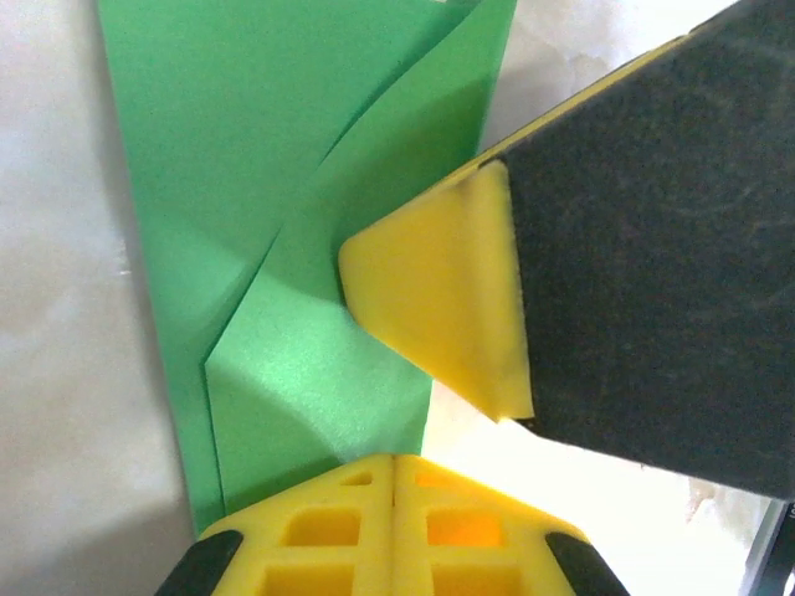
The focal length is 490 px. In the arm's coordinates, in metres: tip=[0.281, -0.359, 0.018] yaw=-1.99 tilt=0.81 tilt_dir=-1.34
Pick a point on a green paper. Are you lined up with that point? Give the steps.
Green paper: at (311, 396)
Spot straight below the gripper: (382, 475)
Offset right in the picture ≈ -0.017 m
Offset up in the picture ≈ 0.018 m
Picture right, in the arm's axes = (cos(yaw), sin(yaw)) = (cos(-1.99), sin(-1.99)) = (-0.407, -0.913)
Picture up, in the arm's axes = (-sin(yaw), cos(yaw)) = (0.913, -0.407)
Move = offset right · picture right + offset up · picture up = -0.017 · (-0.407, -0.913) + 0.018 · (0.913, -0.407) = (0.023, 0.008) m
Goal = tip + move = (0.281, -0.359) + (0.023, 0.008) = (0.304, -0.351) m
Length of the move = √(0.023² + 0.008²) = 0.024 m
Lined up (within 0.02 m)? 0.024 ≥ 0.02, so no
